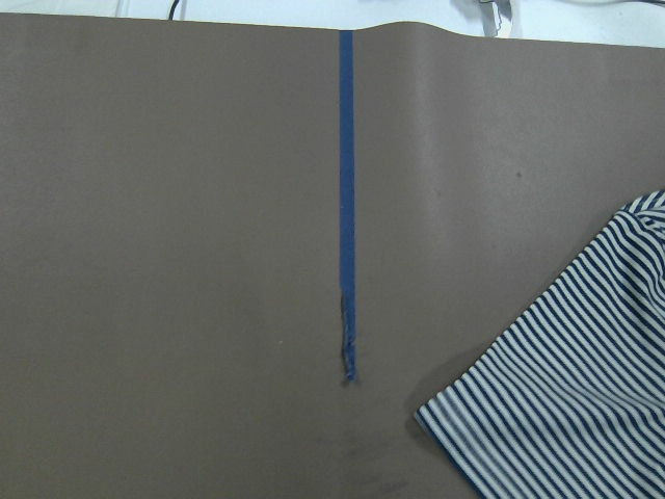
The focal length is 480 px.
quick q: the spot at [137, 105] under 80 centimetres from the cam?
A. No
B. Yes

B

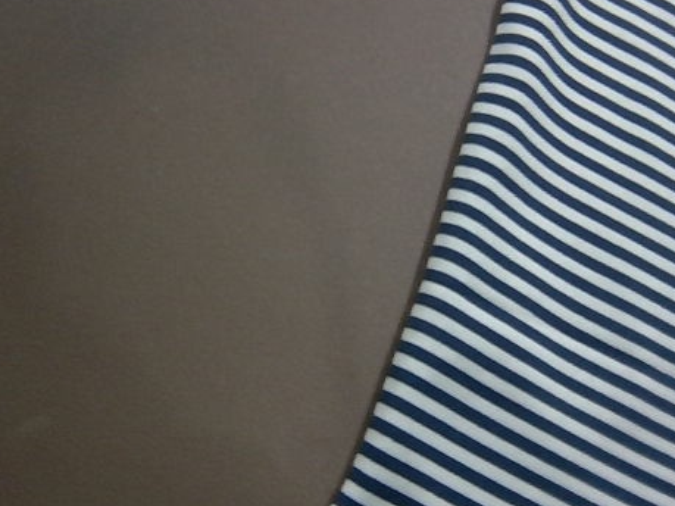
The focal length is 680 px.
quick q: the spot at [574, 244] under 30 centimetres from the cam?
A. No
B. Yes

B

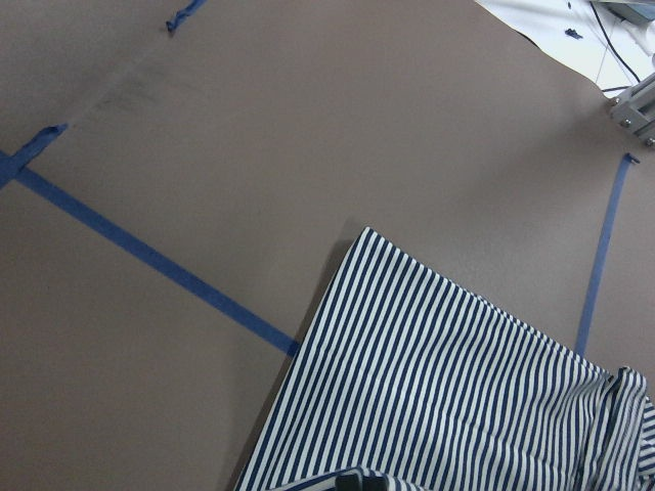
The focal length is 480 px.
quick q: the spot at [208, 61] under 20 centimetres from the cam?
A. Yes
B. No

B

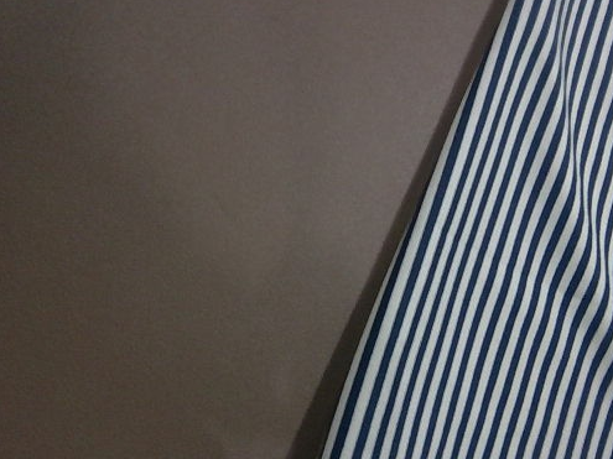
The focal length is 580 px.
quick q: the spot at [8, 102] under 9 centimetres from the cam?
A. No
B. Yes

A

